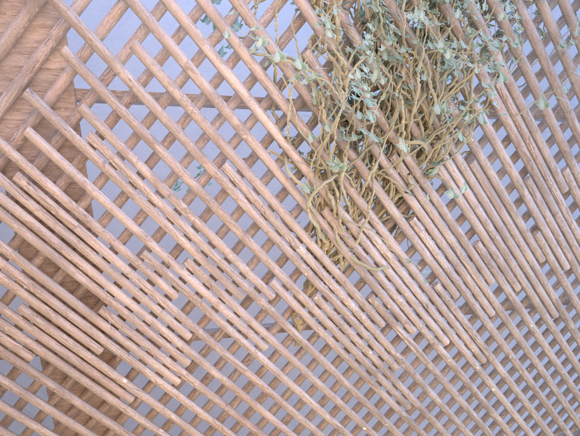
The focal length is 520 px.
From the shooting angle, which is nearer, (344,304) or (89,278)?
(89,278)

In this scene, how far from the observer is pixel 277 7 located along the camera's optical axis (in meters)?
2.00

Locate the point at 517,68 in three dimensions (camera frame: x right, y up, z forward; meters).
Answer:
(0.87, 0.52, 2.39)

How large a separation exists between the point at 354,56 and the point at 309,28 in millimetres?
1441

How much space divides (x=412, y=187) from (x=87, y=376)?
1.41 metres

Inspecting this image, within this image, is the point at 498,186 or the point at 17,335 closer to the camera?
the point at 17,335

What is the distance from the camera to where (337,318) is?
2.09m

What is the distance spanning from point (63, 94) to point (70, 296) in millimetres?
590

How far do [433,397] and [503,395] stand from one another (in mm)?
408

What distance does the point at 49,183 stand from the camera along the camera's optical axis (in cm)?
173

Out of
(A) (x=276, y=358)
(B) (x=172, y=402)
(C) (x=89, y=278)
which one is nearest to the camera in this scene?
(C) (x=89, y=278)

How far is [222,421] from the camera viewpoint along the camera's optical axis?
199 cm

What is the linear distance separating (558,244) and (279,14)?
6.39 ft

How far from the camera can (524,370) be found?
2448mm

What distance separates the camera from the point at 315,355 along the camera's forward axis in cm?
206

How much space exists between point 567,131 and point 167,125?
9.95ft

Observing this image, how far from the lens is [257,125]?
135 inches

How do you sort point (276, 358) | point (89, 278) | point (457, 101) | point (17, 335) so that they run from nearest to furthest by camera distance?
point (17, 335)
point (89, 278)
point (276, 358)
point (457, 101)

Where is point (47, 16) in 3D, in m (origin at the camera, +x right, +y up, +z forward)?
(-0.70, 0.53, 1.82)

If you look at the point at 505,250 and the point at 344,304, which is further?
the point at 505,250

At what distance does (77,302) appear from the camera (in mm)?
1752

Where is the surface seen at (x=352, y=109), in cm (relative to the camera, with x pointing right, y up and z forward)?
(21, 33, 202)

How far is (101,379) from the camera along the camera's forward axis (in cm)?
177
